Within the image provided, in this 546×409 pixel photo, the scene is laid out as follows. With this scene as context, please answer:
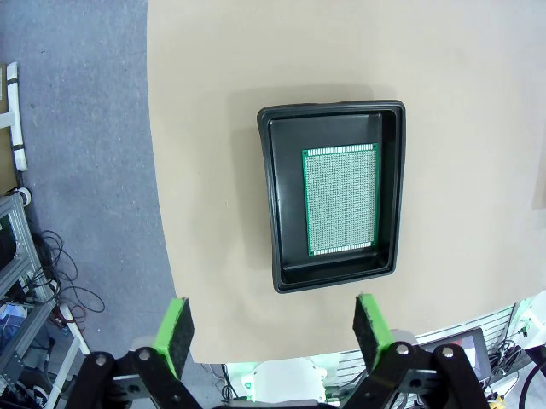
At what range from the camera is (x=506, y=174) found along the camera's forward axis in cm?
33.6

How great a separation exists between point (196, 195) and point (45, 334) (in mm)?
1902

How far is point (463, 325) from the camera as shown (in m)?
0.645

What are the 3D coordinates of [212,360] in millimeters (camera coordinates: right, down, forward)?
(-85, 214, 393)

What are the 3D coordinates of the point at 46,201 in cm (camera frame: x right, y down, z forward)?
(-101.6, -3.2, 111.9)

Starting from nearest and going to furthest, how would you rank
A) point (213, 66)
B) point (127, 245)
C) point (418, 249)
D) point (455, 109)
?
1. point (213, 66)
2. point (455, 109)
3. point (418, 249)
4. point (127, 245)

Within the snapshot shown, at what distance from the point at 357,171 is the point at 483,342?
0.693 metres

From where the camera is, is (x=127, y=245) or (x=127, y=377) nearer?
(x=127, y=377)

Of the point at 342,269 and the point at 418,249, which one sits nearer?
the point at 342,269

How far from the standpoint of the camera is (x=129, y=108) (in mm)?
1024

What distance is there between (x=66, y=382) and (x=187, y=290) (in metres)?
2.161

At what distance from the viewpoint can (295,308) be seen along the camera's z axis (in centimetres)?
37.1

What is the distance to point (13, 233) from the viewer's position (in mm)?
983

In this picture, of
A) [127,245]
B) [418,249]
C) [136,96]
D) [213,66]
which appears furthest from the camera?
[127,245]

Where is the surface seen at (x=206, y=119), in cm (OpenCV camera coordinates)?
(-6.2, -8.3, 27.4)

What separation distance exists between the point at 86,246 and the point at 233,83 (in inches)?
50.88

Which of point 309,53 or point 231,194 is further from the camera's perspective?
point 231,194

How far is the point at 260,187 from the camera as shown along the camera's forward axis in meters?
0.307

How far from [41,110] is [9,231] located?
1.745 ft

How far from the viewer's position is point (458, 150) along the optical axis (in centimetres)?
31.5

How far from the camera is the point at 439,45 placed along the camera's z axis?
10.47 inches

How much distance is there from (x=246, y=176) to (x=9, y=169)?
1.325 m

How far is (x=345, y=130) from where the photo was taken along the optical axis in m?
0.290
